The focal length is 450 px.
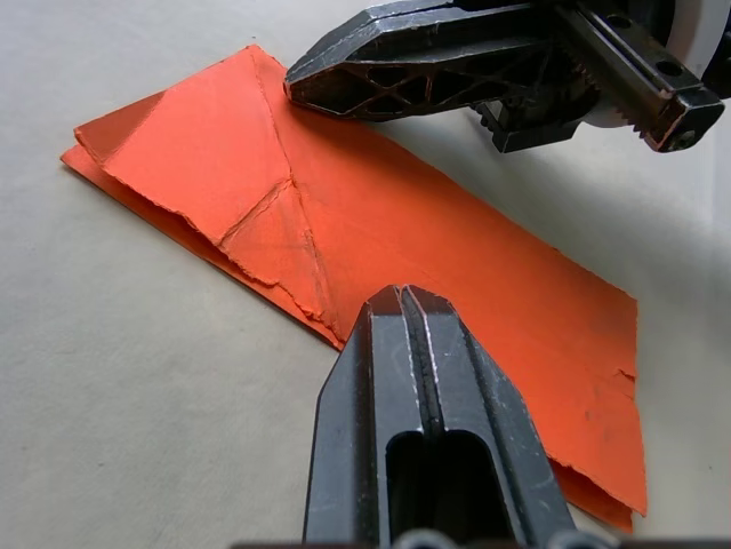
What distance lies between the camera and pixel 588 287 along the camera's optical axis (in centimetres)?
14.3

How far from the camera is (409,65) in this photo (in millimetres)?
116

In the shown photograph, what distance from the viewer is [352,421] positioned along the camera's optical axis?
6.1cm

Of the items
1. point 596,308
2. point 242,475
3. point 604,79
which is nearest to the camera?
point 242,475

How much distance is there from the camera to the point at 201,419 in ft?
0.283

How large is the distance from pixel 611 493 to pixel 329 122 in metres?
0.120

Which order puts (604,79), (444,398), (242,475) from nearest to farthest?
1. (444,398)
2. (242,475)
3. (604,79)

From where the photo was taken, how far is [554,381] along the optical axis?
0.113 metres

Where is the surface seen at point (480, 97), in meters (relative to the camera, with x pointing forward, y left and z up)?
(0.129, -0.033, 0.050)

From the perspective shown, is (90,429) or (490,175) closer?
(90,429)

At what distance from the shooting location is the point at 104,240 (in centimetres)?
9.6

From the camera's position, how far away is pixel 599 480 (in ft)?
0.331

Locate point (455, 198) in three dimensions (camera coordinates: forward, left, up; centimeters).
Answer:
(14.1, -2.8, 2.3)

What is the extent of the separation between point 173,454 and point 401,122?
0.124 metres

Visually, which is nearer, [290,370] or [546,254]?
[290,370]

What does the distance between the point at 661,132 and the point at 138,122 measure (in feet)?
0.408

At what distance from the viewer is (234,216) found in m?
0.105

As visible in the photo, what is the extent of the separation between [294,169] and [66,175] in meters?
0.052

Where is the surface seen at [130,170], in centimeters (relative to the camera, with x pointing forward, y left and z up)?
(10.2, 5.4, 2.3)

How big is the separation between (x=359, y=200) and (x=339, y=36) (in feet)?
0.141

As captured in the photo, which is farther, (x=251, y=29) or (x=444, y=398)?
(x=251, y=29)

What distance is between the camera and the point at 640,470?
0.107 meters
